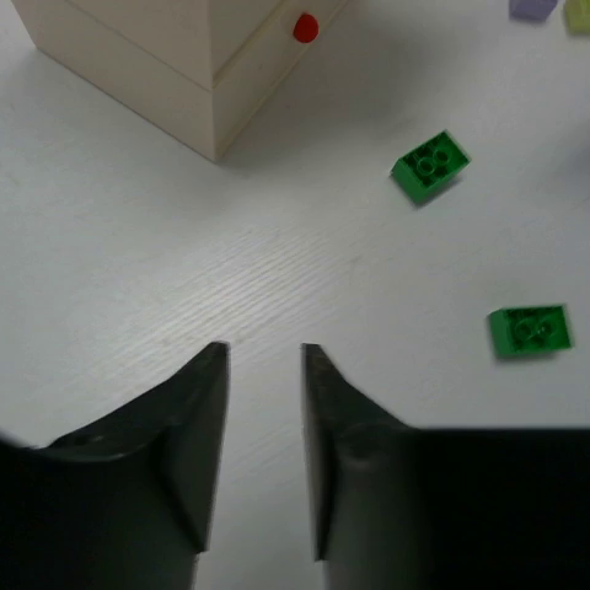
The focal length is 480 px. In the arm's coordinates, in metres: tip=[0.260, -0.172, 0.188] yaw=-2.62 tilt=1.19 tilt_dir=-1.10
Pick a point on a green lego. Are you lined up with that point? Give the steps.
Green lego: pixel (422, 171)
Where the gripper would land if lowered vertically: (240, 405)
Error right in the image: about 0.129 m
Error up in the image: about 0.169 m
Image right, in the arm's axes = (cos(yaw), sin(yaw)) = (cos(-2.62), sin(-2.62)) = (-0.867, -0.498)
Image up, in the arm's axes = (-sin(yaw), cos(yaw)) = (0.498, -0.867)
Move = error right * image right + error up * image up = 0.129 * (-0.867, -0.498) + 0.169 * (0.498, -0.867) = (-0.028, -0.211) m
Target = tip + move = (0.260, -0.172) + (-0.028, -0.211) = (0.232, -0.383) m
Distance to move = sqrt((-0.028)^2 + (-0.211)^2) = 0.213 m
Lined up (within 0.02 m)? 0.213 >= 0.02, so no
